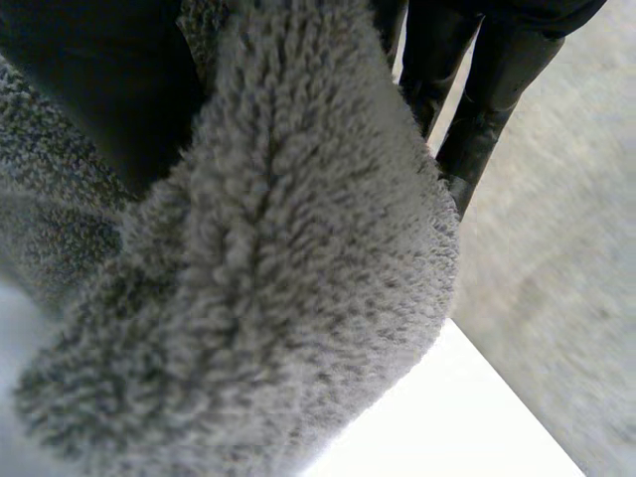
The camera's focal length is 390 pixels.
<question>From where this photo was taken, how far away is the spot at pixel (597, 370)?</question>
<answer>18.9 inches</answer>
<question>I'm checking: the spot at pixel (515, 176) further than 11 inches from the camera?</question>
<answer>yes</answer>
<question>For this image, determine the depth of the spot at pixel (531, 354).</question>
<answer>20.6 inches</answer>
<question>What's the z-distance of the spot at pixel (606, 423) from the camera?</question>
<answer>18.3 inches</answer>
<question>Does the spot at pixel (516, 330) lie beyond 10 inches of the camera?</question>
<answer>yes</answer>
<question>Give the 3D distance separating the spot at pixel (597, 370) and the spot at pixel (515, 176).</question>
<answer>11.0 inches</answer>
